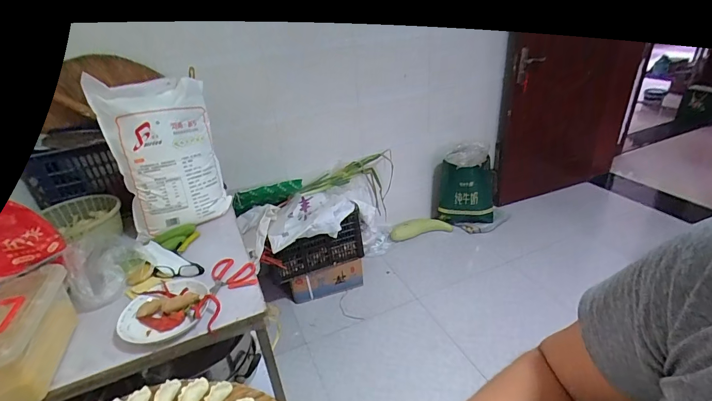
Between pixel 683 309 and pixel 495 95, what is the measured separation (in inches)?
79.36

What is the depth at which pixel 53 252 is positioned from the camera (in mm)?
903

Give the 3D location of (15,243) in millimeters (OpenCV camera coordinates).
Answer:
(-790, 100, 844)

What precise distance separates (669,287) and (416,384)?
1.429 m

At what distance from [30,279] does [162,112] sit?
559 millimetres

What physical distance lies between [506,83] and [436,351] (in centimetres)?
134.0

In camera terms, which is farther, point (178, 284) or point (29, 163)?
point (29, 163)

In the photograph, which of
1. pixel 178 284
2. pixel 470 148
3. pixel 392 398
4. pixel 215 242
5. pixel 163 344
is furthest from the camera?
pixel 470 148

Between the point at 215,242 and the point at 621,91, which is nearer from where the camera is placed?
the point at 215,242

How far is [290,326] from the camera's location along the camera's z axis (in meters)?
1.853

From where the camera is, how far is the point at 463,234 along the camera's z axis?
7.551 ft

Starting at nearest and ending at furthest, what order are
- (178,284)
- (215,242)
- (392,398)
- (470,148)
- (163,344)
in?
(163,344) → (178,284) → (215,242) → (392,398) → (470,148)

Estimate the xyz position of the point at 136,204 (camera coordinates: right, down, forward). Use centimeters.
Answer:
(-70.4, 1.2, 116.5)

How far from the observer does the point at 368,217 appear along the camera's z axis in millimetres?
1950

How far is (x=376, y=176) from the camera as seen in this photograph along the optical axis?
215.2 centimetres

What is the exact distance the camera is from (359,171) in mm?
2096

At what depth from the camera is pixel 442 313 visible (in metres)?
1.838

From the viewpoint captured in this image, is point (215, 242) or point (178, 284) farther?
point (215, 242)

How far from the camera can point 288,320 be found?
1897 mm

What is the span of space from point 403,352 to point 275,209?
2.947ft

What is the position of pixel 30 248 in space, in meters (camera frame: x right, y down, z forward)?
(-0.772, 0.114, 0.862)

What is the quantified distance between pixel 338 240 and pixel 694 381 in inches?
67.12

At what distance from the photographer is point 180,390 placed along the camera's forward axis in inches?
23.42
